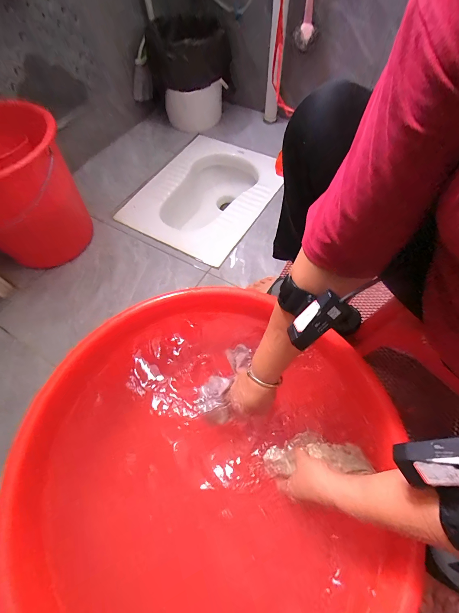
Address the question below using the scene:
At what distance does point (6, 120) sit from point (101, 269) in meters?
0.40

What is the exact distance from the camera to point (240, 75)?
3.223 ft

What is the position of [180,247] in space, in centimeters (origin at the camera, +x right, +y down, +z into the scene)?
(-14.6, -17.7, 80.6)

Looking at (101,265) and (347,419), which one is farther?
(101,265)

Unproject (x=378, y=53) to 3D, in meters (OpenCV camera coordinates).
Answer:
(0.475, -0.803, 0.858)

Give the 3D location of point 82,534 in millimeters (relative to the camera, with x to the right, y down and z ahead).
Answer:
(-203, 315, 372)

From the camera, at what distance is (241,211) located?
33.35 inches

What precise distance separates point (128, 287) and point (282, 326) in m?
0.51

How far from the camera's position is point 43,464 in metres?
0.40

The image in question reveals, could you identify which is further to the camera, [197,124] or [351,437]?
[197,124]

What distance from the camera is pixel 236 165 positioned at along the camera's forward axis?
40.66 inches

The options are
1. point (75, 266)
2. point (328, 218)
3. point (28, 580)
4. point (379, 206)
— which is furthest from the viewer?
point (75, 266)

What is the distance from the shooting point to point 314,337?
0.30 m

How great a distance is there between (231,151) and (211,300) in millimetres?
765

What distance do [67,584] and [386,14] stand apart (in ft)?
4.82

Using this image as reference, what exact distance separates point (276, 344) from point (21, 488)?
405 mm

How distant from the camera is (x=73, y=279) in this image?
753 millimetres

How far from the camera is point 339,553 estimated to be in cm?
36.0

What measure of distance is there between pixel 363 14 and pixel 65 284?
1.18 meters

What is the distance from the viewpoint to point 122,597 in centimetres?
34.0

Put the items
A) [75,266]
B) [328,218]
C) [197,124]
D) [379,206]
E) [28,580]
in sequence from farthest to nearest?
[197,124]
[75,266]
[28,580]
[328,218]
[379,206]

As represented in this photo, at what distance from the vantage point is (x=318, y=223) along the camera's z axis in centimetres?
29.2

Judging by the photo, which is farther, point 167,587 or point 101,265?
point 101,265
